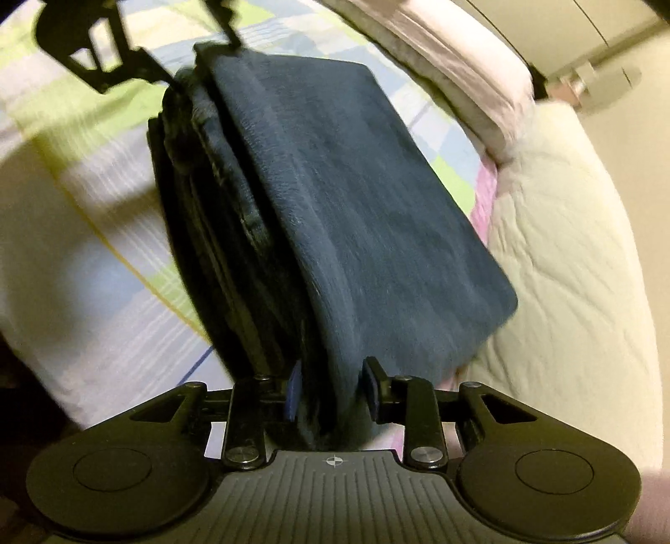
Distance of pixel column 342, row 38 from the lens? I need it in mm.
Around 515 mm.
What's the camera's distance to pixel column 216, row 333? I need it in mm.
Around 237 mm.
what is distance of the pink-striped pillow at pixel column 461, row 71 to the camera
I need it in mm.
Around 510 mm.
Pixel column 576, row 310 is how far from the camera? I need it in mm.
Around 296 mm.
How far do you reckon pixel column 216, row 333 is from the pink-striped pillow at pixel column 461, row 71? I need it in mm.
Around 688 mm.
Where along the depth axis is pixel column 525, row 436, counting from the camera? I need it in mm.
Around 57 mm.
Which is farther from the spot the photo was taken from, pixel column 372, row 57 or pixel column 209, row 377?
Pixel column 372, row 57.
